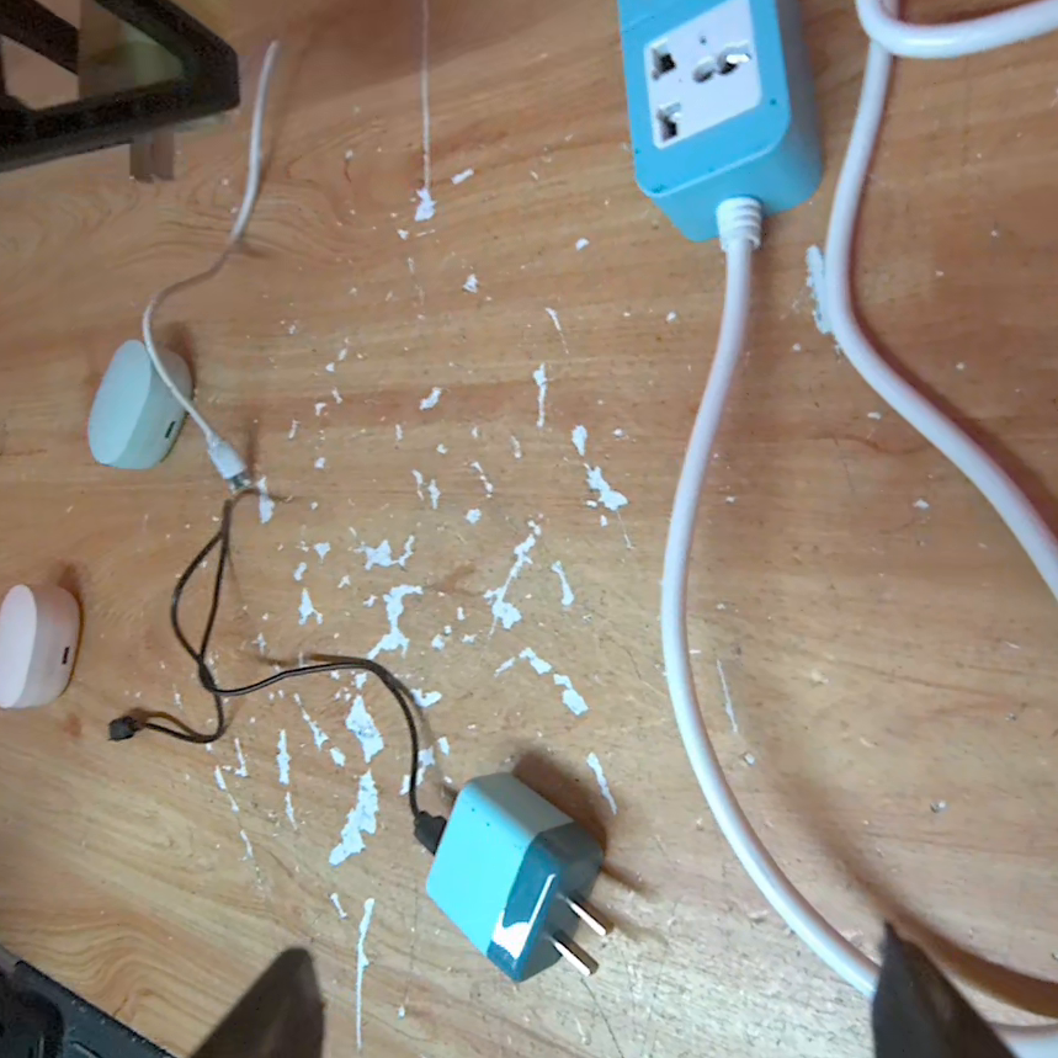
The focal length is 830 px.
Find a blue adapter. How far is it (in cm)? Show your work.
Position in the image: (522, 872)
Endpoints: (443, 824), (578, 926)
Size in pixels = √((578 − 443)² + (926 − 824)²) = 169 px
Actual size ≈ 5.2 cm
Distance = focal length × actual size ÷ size in pixels = 830 × 5.2 ÷ 169 = 25.5 cm
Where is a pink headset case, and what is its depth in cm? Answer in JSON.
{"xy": [36, 646], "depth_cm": 41.9}
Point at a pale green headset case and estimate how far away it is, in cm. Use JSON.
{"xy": [137, 408], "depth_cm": 39.2}
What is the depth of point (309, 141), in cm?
38.3
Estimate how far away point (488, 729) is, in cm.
29.6
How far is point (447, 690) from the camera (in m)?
0.307
